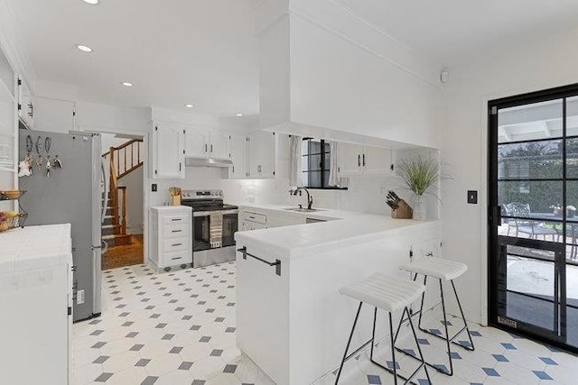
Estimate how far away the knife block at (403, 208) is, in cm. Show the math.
Endpoints: (391, 210), (412, 210)
Real size ≈ 22.1 cm
Size in pixels = 412 - 391 = 21 px
Focal length ≈ 280 px
Distance = focal length · real size / size in pixels = 280 · 22.1 / 21 = 294.7 cm
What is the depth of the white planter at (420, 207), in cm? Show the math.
Endpoints: (419, 195), (419, 220)
Real size ≈ 25.8 cm
Size in pixels = 220 - 195 = 25 px
Distance = focal length · real size / size in pixels = 280 · 25.8 / 25 = 289.0 cm
